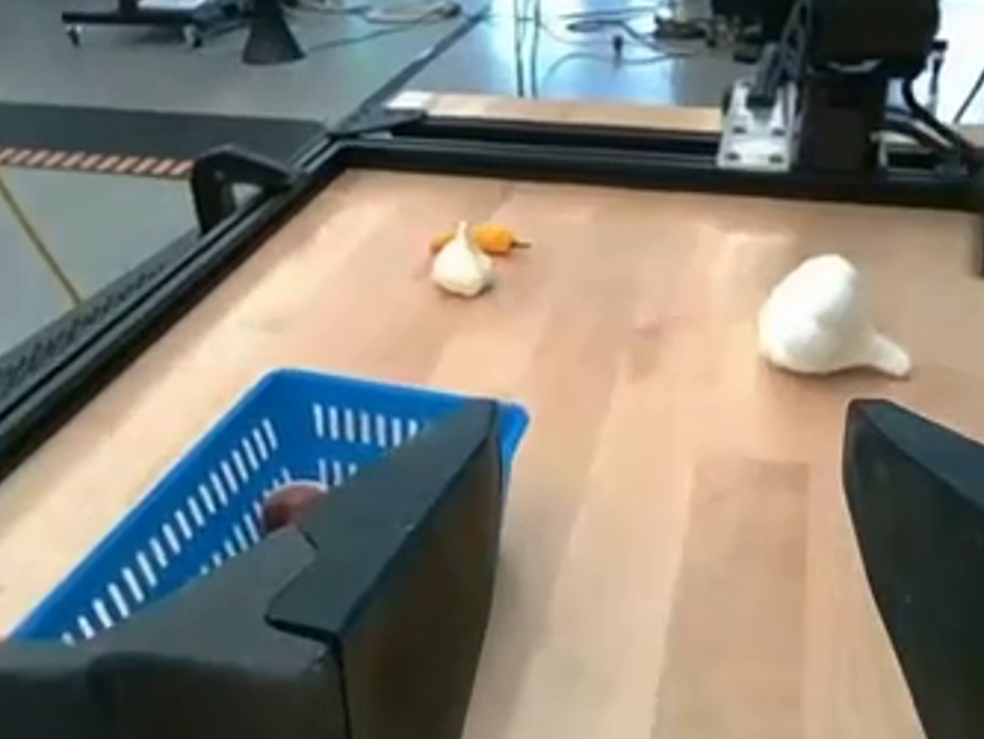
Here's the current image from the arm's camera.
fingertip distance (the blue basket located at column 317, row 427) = 31.0 cm
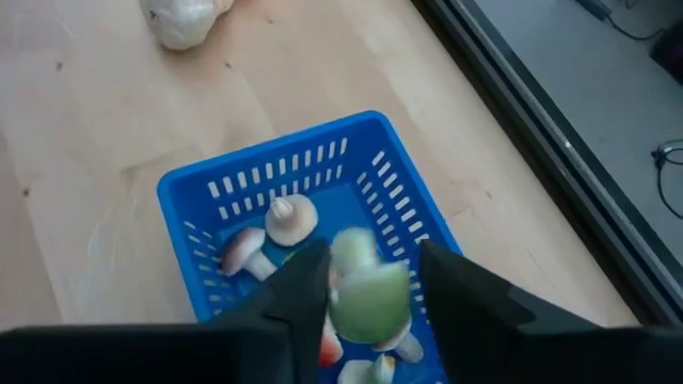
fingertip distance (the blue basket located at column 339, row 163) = 9.7 cm
